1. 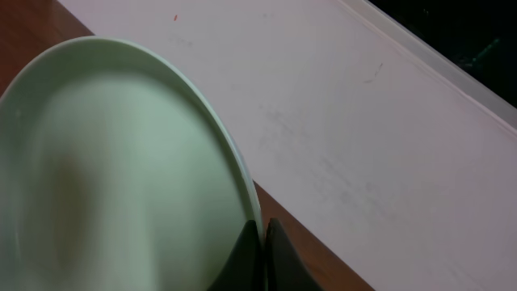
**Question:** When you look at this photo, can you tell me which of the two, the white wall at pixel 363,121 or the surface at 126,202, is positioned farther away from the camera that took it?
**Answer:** the white wall at pixel 363,121

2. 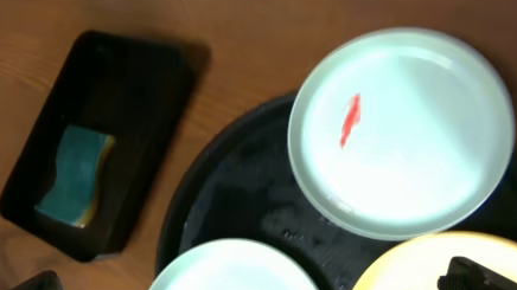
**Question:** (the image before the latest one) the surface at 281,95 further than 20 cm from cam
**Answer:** yep

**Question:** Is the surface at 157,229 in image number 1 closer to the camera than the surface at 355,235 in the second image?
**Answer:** yep

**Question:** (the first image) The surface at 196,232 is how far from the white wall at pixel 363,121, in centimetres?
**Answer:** 37.6 cm

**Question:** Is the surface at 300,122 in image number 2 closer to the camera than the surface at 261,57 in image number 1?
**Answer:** yep

